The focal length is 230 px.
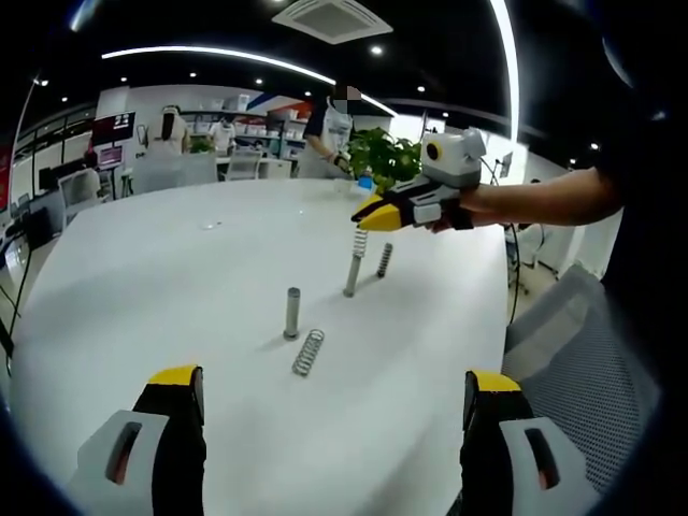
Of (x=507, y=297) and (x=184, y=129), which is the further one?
(x=184, y=129)

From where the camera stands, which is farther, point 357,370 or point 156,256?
point 156,256

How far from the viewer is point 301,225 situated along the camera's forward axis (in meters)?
0.54

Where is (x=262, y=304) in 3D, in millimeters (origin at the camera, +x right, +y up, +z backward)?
(-96, -47, -261)

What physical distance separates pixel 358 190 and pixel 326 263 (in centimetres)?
92.4

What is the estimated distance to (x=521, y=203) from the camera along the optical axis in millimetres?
230

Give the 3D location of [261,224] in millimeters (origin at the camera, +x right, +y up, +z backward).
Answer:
(-188, 97, -504)

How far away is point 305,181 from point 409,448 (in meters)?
1.31

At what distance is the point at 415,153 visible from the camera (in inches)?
30.30

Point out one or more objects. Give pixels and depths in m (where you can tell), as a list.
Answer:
- loose spring (309,352): 0.205 m
- bare pin (291,313): 0.208 m
- chair (582,354)

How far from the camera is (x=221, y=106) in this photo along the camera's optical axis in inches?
127.66

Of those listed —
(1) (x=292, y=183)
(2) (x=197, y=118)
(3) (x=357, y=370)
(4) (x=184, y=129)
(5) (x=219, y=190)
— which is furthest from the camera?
(2) (x=197, y=118)

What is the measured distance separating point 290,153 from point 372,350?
4793 millimetres

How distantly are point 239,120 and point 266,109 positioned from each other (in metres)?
0.70

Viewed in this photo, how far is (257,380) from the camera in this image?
0.17 m

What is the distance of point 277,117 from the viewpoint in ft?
10.52

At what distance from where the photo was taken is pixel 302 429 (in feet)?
0.45

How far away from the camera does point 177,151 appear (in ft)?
4.77
